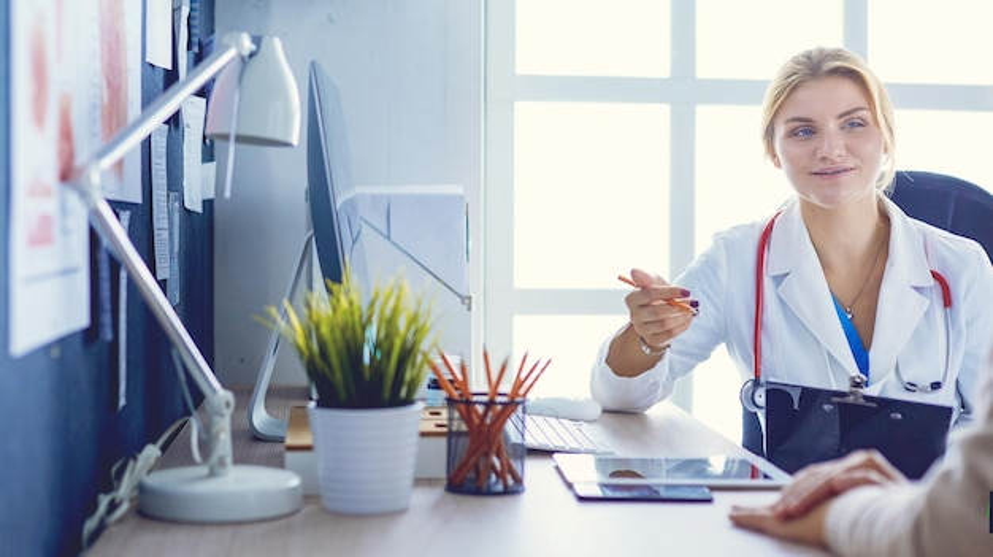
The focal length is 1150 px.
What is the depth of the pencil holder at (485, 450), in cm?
112.8
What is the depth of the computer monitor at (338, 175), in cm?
129.3
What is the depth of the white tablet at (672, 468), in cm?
122.3
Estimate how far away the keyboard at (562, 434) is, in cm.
145.5
